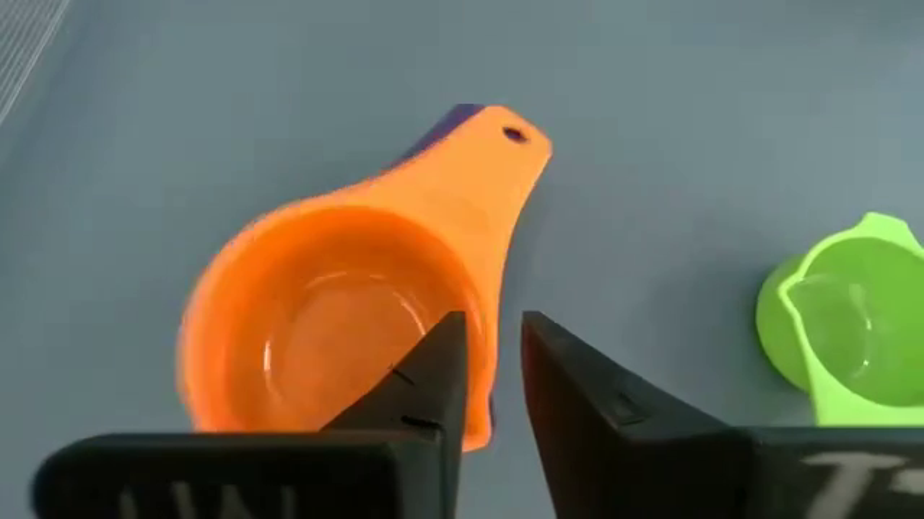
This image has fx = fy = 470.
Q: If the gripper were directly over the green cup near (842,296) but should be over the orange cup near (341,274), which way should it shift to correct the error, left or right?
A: left
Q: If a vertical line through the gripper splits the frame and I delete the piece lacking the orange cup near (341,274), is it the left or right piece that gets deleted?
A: right
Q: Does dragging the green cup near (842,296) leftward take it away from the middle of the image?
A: no
